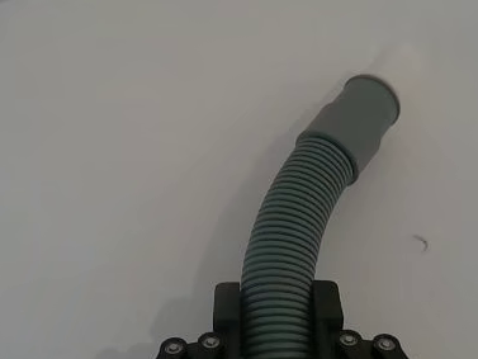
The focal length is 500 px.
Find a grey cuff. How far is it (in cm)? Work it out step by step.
Position in the image: (359, 118)
Edge pixels: (331, 102), (379, 145)
Size in the image = √((379 - 331)² + (145 - 102)²) = 64 px
True size ≈ 2.5 cm
Depth = focal length · true size / size in the image = 500 · 2.5 / 64 = 19.5 cm
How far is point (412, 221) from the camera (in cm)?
20.0
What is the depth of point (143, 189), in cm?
22.6
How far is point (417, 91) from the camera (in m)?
0.227
